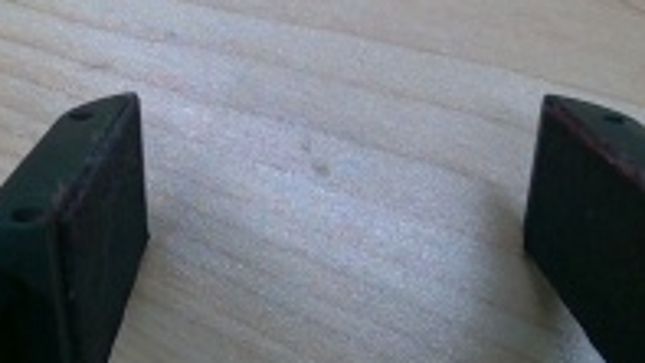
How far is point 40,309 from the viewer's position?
6.3cm

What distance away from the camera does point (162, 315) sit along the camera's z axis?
10.1 centimetres

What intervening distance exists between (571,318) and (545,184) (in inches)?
0.99

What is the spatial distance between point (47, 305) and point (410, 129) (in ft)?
0.23

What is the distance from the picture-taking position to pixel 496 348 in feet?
0.34

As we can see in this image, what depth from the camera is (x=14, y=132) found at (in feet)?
0.36

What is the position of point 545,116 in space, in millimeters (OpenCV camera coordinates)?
(28, -8, 91)

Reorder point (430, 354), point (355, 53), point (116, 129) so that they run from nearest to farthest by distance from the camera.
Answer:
1. point (116, 129)
2. point (430, 354)
3. point (355, 53)

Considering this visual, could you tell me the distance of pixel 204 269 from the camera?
0.342 ft

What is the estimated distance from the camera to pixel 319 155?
113 mm

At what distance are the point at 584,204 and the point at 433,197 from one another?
0.101 ft

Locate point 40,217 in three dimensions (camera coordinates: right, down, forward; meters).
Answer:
(-0.025, 0.003, 0.062)

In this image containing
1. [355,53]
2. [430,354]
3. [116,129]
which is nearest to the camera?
[116,129]

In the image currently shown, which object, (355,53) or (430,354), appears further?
(355,53)

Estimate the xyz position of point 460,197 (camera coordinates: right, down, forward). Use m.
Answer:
(0.021, 0.002, 0.112)

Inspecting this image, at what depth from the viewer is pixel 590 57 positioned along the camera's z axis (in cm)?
12.4

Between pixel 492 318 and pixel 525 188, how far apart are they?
0.02m

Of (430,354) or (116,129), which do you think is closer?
(116,129)

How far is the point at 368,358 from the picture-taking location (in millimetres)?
101

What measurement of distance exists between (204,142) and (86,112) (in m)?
0.03

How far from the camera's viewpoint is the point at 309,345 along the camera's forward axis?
0.331 ft

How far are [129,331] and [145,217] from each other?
0.02m

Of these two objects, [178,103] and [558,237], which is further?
[178,103]
